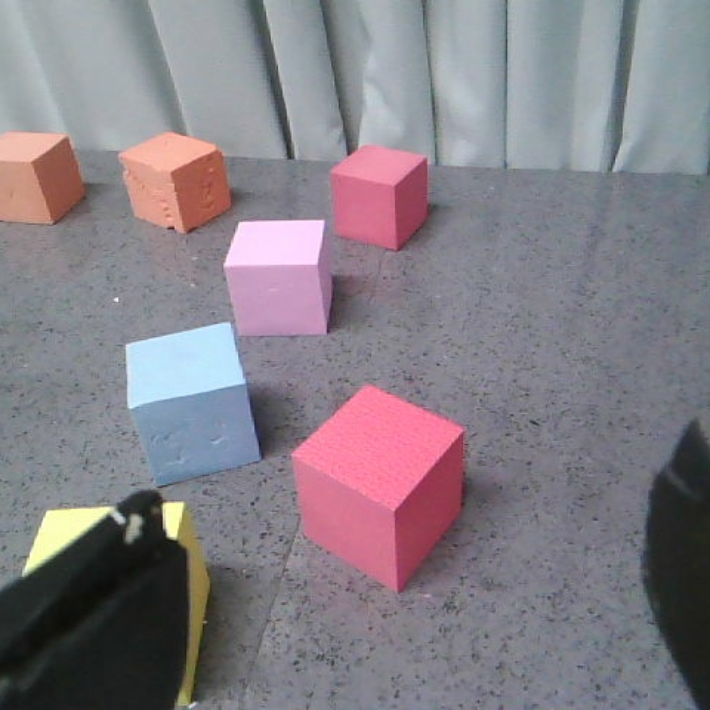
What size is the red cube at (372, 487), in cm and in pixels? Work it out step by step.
True span ≈ 8.5 cm
Edge pixels: (332, 552), (422, 408)
Apparent span = √((422 − 332)² + (552 − 408)²) = 170 px
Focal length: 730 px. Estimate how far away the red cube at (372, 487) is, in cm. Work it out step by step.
Distance from the camera = focal length × true span / apparent span = 730 × 8.5 / 170 = 36.5 cm
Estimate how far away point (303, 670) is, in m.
0.324
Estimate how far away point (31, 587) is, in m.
0.085
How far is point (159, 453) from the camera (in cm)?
39.7
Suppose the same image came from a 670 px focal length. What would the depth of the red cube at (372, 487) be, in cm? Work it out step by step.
Distance from the camera = focal length × true span / apparent span = 670 × 8.5 / 170 = 33.5 cm
